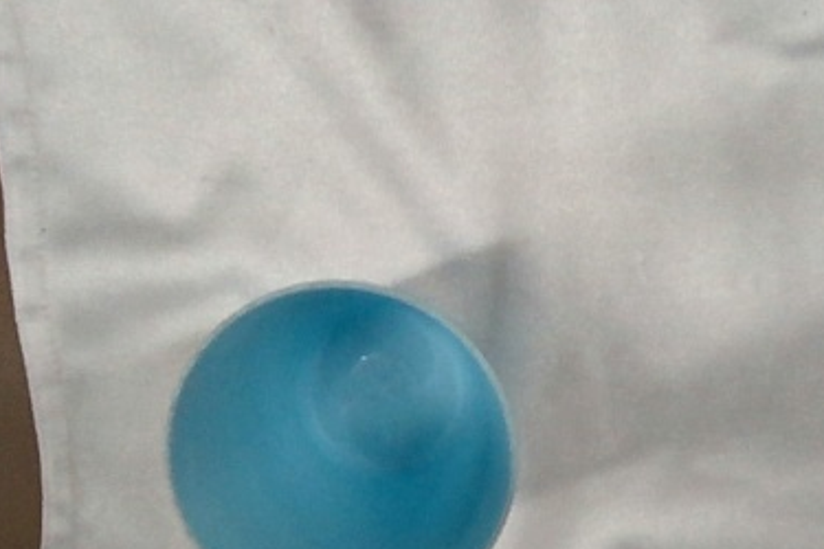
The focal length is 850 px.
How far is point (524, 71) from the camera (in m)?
0.26
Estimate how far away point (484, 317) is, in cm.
26.2
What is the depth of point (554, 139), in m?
0.26
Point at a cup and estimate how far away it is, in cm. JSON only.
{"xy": [343, 451], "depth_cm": 26.3}
